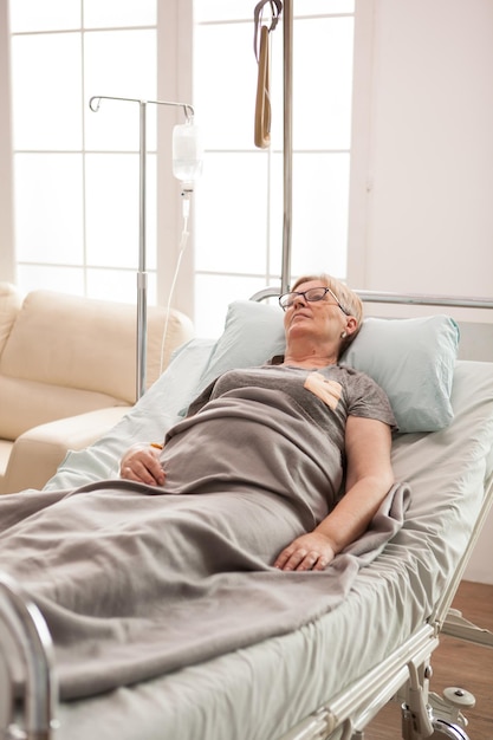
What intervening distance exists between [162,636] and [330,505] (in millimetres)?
659

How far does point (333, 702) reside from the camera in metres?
1.39

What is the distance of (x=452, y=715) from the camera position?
205 cm

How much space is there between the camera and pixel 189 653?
124 cm

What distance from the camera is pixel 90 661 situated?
3.85 ft

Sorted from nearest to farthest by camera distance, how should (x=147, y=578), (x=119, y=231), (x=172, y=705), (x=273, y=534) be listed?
(x=172, y=705) < (x=147, y=578) < (x=273, y=534) < (x=119, y=231)

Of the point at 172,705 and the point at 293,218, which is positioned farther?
the point at 293,218

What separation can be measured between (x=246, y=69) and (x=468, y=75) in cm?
79

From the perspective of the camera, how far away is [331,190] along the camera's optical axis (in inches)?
127

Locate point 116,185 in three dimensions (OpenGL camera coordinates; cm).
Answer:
(-49, 69, -360)

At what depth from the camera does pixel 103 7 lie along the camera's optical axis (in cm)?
352

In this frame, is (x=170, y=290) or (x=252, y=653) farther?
(x=170, y=290)

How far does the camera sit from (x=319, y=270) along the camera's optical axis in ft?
10.8

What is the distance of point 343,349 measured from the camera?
226 centimetres

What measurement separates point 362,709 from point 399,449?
697 mm

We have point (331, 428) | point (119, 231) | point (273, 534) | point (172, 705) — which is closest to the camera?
point (172, 705)

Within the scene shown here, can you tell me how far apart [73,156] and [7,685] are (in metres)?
2.93

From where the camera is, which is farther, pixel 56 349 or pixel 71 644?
pixel 56 349

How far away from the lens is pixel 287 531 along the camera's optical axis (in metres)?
1.68

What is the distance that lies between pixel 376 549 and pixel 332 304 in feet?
2.21

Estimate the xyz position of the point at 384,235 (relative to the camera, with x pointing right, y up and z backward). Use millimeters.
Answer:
(444, 431, -3098)

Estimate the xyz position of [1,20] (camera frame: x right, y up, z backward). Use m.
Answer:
(-0.94, 1.34, -3.70)

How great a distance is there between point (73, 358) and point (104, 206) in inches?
26.4
